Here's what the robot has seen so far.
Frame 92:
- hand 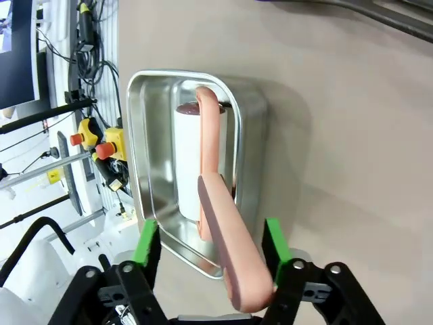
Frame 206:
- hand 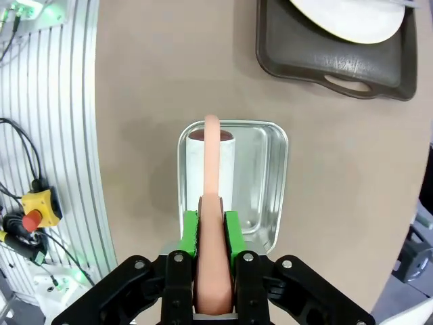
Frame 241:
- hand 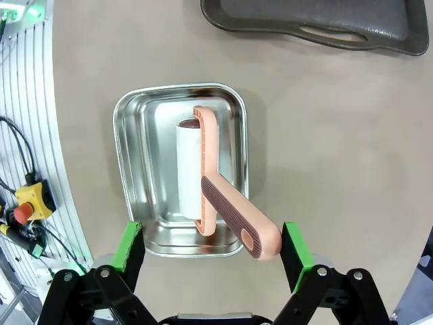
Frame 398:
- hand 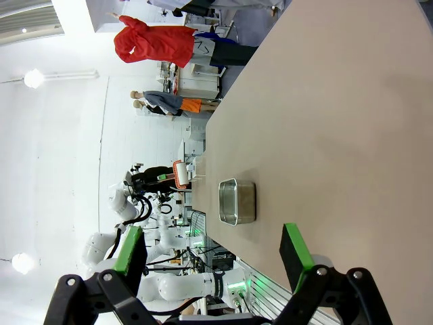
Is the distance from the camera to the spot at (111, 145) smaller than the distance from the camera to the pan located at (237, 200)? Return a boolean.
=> False
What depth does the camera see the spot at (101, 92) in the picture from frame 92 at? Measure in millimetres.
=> 653 mm.
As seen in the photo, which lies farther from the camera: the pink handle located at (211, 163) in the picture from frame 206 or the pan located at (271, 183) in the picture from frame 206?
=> I think the pan.
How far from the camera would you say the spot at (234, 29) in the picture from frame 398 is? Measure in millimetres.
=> Roughly 3609 mm from the viewpoint.
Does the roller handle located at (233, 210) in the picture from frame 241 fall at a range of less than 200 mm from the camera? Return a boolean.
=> True
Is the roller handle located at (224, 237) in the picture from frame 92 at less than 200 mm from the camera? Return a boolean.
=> True
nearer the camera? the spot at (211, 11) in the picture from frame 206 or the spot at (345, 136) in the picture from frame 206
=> The spot at (211, 11) in the picture from frame 206 is nearer.
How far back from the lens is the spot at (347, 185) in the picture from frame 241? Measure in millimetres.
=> Depth: 288 mm.
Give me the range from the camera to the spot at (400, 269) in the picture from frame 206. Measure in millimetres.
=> 1169 mm, roughly.
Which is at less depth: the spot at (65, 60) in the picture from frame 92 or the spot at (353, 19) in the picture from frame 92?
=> The spot at (353, 19) in the picture from frame 92 is the nearer one.
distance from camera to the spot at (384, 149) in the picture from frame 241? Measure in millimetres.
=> That's 270 mm.
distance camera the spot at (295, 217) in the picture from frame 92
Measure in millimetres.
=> The camera is 204 mm from the spot at (295, 217) in the picture from frame 92.
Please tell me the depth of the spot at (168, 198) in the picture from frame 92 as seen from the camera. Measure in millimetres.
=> Close to 287 mm.
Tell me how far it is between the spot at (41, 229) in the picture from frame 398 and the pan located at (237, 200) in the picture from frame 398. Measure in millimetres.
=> I'd say 5255 mm.
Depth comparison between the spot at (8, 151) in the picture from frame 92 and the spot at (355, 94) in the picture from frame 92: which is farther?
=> The spot at (8, 151) in the picture from frame 92.
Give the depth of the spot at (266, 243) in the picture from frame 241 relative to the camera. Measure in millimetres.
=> Depth: 129 mm.
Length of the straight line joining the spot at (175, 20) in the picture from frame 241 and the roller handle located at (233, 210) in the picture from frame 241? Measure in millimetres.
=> Around 214 mm.
